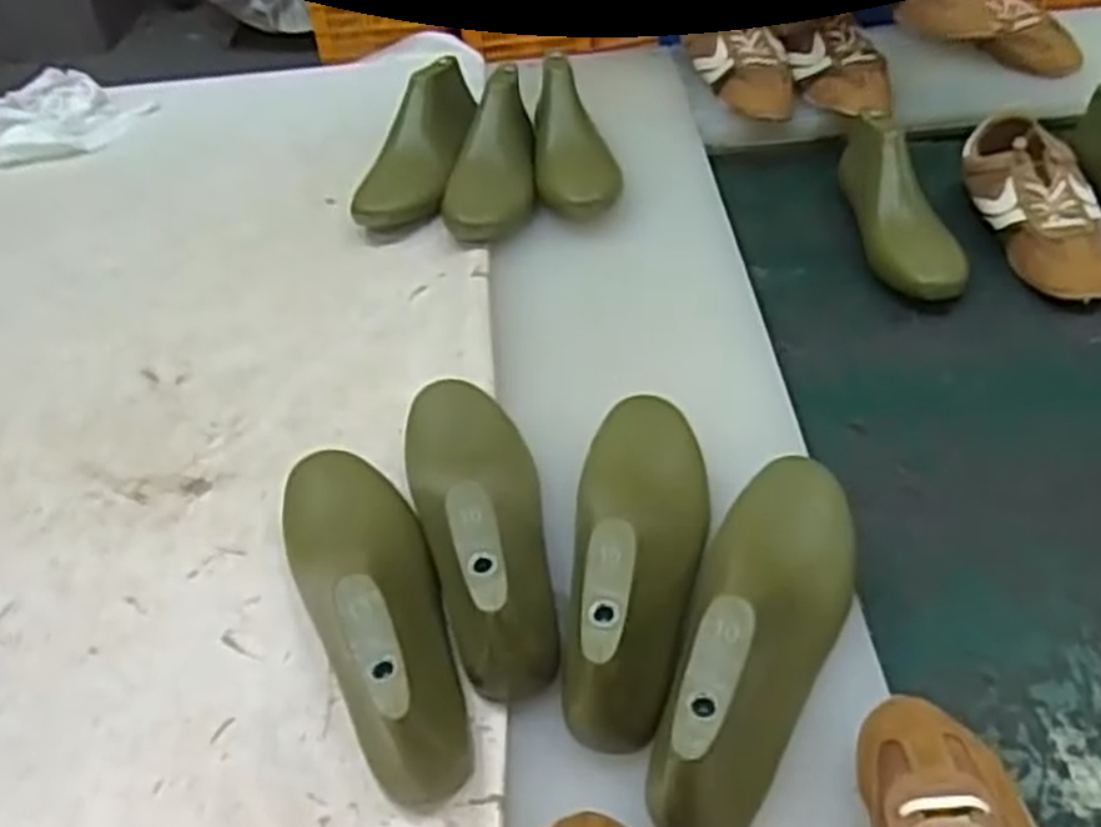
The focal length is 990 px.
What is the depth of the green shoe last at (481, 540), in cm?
64.6
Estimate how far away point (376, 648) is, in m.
0.574
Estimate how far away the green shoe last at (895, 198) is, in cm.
97.4
